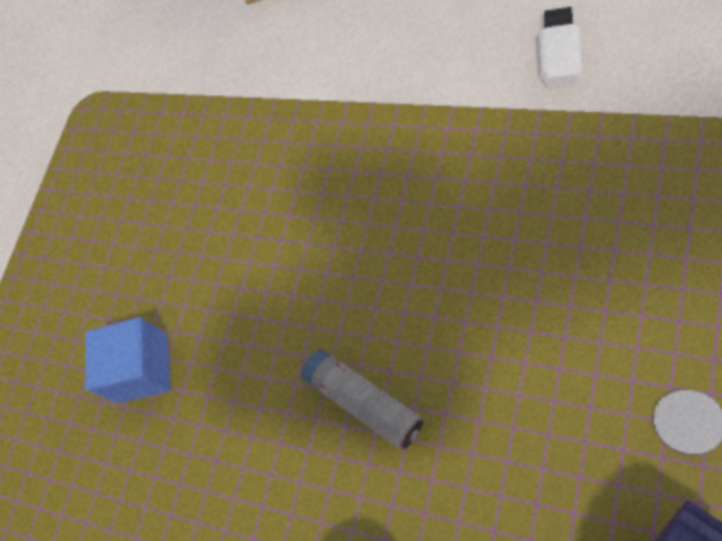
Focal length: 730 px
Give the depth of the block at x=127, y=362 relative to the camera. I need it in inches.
Close to 11.4 inches.
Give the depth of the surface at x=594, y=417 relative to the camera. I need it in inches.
Close to 10.4 inches.
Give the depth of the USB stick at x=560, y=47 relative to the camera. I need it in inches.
Close to 12.6 inches.
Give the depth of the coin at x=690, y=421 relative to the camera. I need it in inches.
Close to 10.0 inches.
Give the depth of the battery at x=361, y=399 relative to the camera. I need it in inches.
Close to 10.7 inches.
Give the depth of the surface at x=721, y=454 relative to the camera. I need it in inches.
Close to 9.8 inches.
